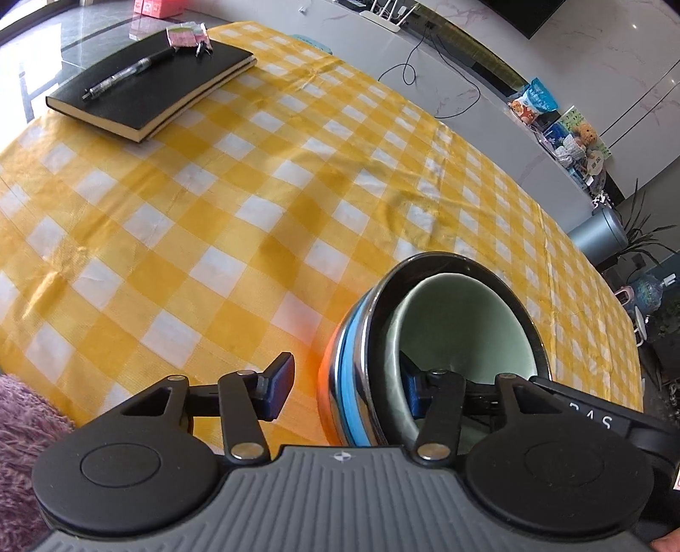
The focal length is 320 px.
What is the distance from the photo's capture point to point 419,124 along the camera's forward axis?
1.399ft

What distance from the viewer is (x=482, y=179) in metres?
0.43

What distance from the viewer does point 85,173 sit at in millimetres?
176

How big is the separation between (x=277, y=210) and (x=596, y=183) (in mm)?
1972

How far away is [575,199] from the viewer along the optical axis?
4.398 feet

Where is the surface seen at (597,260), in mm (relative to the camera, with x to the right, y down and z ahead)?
(1397, -130, 1307)

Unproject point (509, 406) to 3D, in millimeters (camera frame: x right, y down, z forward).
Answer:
(46, 33, 73)

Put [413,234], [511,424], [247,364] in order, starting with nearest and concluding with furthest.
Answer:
[511,424]
[247,364]
[413,234]

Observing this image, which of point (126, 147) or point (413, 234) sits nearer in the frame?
point (126, 147)

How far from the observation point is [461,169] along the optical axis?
0.41 meters

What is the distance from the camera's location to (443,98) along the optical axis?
4.090 feet

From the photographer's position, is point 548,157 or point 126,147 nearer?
point 126,147

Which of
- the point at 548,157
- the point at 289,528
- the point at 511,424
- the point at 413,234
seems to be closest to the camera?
the point at 289,528

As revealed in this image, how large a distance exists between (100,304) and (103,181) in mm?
102

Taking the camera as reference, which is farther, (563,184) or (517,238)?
(563,184)

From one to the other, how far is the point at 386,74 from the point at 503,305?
4.856ft

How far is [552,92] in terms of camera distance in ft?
3.82

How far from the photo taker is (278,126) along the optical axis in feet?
0.94

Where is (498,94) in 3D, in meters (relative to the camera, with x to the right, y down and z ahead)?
(0.831, -0.999, 1.303)

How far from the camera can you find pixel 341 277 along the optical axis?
23.8 centimetres

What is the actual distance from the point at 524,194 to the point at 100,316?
622 mm

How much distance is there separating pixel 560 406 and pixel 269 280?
0.18m

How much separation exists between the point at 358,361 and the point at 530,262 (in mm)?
387
